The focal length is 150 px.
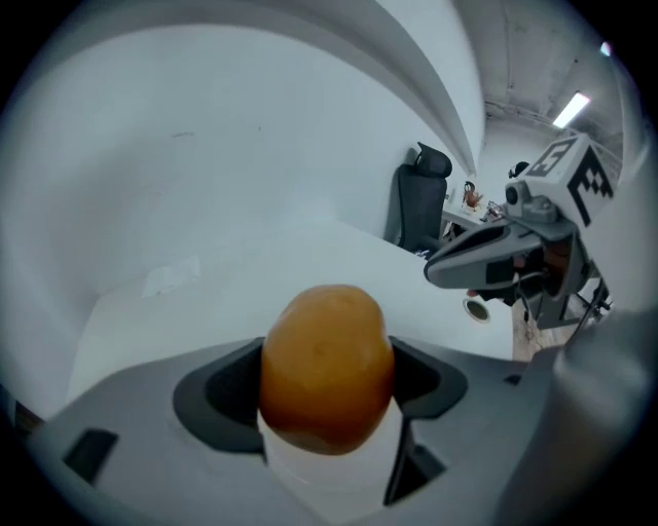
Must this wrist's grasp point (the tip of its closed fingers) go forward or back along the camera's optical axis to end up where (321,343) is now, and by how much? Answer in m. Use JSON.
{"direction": "back", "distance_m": 0.039}

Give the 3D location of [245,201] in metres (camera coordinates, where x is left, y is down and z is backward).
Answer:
(0.207, -0.152, -0.343)

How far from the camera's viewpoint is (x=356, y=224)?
660mm

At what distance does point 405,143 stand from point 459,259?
0.838 m

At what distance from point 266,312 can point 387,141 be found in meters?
0.753

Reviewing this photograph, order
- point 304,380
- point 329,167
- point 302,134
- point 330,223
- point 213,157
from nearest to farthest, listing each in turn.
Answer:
point 304,380
point 213,157
point 302,134
point 329,167
point 330,223

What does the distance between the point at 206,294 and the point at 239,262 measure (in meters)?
0.099

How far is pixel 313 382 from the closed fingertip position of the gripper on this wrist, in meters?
0.051

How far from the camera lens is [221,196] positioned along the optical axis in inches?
11.86

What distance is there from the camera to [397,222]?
0.903 m

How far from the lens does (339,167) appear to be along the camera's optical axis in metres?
0.470

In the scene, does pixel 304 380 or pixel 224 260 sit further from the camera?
pixel 224 260

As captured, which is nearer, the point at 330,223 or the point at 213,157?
the point at 213,157

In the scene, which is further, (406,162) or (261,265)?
(406,162)

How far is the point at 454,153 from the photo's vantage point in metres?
1.185

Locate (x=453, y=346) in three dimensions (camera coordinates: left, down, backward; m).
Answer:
(-0.172, 0.116, -0.164)

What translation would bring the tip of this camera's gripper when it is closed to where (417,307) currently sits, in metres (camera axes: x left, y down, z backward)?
(-0.135, 0.019, -0.115)

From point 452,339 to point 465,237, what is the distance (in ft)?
0.503

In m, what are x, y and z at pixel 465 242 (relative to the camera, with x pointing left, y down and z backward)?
(-0.122, -0.018, -0.113)

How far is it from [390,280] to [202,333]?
1.039ft

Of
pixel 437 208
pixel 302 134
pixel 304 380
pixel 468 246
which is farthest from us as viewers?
pixel 437 208

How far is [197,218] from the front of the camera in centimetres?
28.4

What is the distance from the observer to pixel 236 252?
1.102ft

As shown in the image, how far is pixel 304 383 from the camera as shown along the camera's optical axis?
0.062 meters

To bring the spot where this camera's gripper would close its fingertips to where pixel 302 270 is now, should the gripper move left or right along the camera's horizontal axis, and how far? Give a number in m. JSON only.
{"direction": "left", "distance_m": 0.059}

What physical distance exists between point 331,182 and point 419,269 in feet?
1.250

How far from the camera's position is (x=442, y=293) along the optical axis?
9.90 inches
